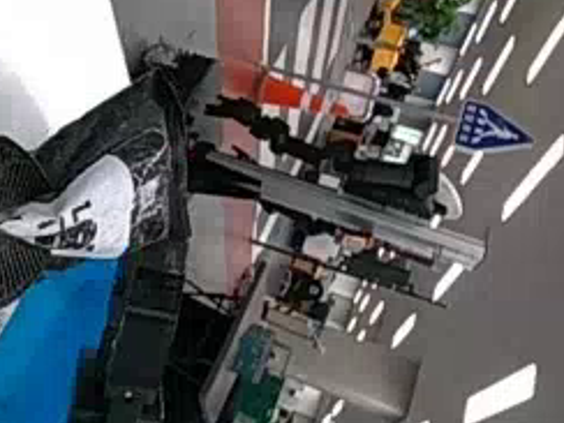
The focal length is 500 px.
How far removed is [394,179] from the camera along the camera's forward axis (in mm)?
1879

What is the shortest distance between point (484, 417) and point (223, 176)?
3.596m

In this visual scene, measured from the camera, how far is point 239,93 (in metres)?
3.779

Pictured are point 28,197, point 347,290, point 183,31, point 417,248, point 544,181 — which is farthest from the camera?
point 347,290

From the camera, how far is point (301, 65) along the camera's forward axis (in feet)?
18.153

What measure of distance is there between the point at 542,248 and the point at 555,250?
0.883 feet

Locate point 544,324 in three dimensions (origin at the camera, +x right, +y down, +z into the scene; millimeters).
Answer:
(1979, 873, 4135)

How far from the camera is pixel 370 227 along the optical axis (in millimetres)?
1996

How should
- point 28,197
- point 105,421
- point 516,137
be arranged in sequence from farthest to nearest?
point 516,137, point 105,421, point 28,197

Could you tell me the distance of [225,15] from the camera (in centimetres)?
296.2

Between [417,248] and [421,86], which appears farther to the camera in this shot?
[421,86]

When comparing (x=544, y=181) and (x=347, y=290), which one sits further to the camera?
(x=347, y=290)

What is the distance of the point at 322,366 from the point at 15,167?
6.889 metres

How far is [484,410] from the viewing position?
458.4cm

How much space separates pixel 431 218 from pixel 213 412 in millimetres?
1489

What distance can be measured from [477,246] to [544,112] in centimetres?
489.6

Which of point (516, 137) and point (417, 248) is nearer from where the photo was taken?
point (417, 248)

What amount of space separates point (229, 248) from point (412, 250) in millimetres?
3381

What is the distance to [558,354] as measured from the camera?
374.7 centimetres

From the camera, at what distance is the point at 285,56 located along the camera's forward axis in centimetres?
465.4

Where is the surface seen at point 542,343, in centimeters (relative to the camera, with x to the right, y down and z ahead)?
(191.6, 99.1, 403.3)

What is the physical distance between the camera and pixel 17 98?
1.391ft

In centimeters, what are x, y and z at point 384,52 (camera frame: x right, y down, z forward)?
(168.0, -268.7, 881.2)
